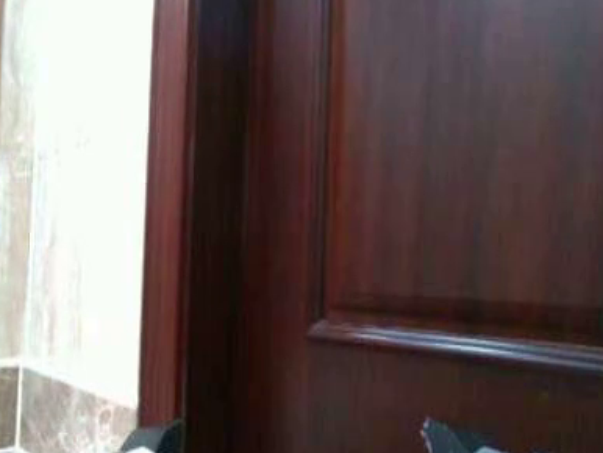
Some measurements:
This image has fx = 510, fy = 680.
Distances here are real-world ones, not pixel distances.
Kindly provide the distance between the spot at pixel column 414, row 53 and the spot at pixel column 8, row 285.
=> 77.6 cm
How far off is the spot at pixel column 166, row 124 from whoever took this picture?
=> 69.8 cm
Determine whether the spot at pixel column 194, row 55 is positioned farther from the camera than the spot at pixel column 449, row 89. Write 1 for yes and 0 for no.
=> 1
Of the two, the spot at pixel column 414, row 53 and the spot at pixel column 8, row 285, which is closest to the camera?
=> The spot at pixel column 414, row 53
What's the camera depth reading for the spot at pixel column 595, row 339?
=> 48.2 cm
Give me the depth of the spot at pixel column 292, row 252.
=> 70.6 cm
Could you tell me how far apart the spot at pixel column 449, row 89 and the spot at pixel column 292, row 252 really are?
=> 25.4 cm
